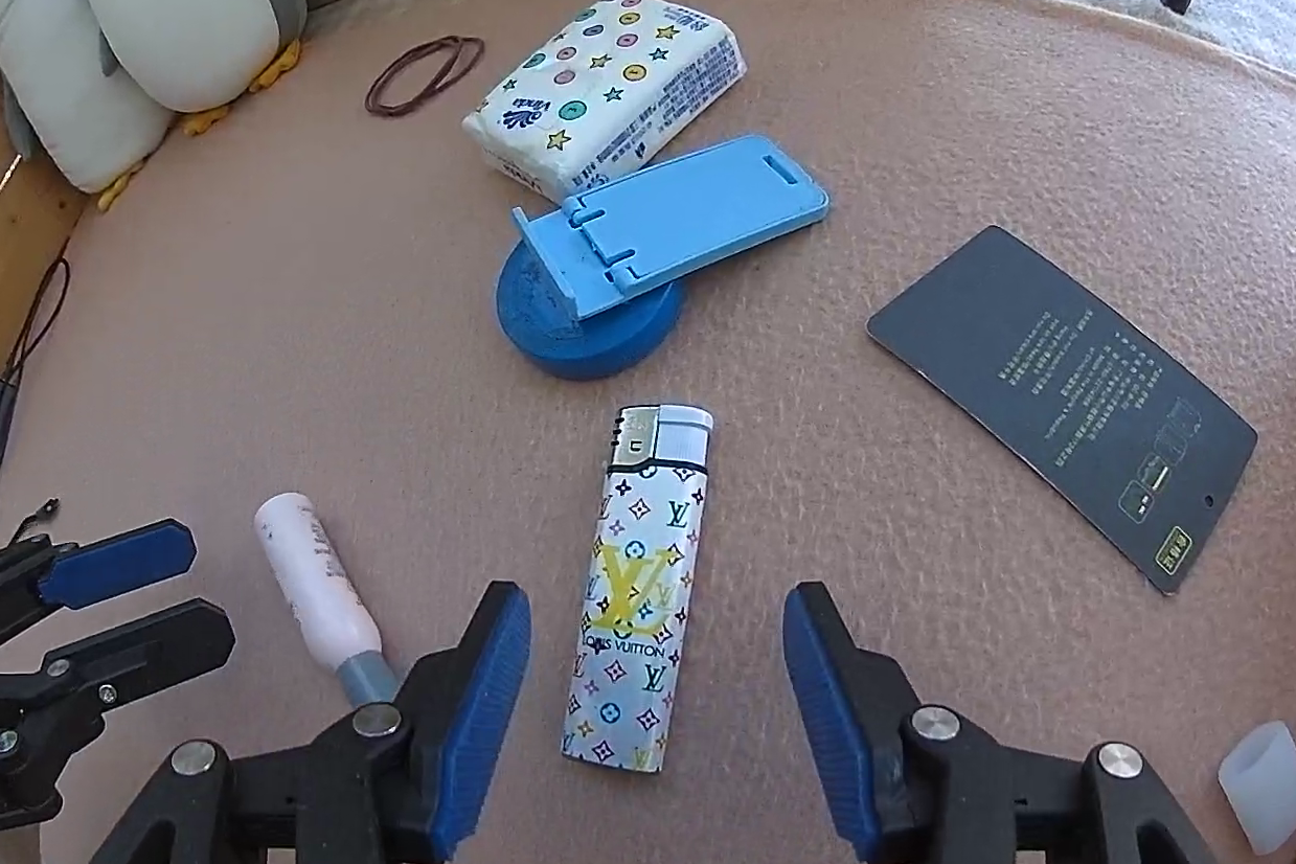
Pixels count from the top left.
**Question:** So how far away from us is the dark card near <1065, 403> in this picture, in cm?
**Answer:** about 12.9cm

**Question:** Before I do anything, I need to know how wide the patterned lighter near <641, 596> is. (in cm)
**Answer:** about 2.3cm

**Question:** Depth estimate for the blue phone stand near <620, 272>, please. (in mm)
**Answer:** about 149mm

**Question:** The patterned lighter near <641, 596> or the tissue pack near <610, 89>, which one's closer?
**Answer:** the patterned lighter

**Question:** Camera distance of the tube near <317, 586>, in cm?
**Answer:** about 15.5cm

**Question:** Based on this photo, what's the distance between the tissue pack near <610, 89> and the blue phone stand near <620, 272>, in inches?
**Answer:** about 2.4in

